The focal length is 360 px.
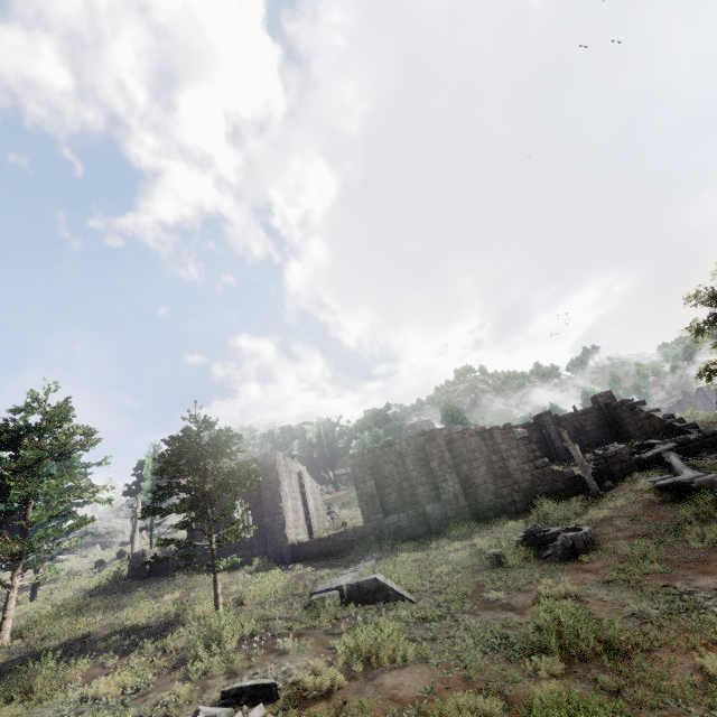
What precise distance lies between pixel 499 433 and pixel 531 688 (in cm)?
1718

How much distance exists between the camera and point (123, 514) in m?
73.6

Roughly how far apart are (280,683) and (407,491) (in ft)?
52.1

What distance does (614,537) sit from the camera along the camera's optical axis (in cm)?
1340

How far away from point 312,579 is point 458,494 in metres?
9.61

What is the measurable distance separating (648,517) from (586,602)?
22.8ft

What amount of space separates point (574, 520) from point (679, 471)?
5628 mm

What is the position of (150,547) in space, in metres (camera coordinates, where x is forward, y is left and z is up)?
(32.78, 19.00, -17.26)

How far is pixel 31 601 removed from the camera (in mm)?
23266

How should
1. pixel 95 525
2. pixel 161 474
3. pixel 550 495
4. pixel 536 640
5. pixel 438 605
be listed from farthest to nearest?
pixel 95 525, pixel 550 495, pixel 161 474, pixel 438 605, pixel 536 640

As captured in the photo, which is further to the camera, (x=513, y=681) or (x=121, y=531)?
(x=121, y=531)

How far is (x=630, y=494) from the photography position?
16188 millimetres

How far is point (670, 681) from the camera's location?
588cm

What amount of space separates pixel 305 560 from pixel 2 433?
16.8 m

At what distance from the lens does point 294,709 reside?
21.4 feet

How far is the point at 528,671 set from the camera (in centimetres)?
677

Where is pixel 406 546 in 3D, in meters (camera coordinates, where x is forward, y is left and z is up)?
(18.75, -2.49, -9.81)

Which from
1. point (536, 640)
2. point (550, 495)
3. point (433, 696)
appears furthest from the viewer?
point (550, 495)

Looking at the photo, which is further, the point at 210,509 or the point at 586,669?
the point at 210,509

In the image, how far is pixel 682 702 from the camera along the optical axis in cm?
560

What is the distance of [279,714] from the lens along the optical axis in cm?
640

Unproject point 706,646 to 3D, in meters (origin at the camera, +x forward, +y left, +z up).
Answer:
(6.77, -6.56, -5.44)

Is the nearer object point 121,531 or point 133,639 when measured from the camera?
point 133,639
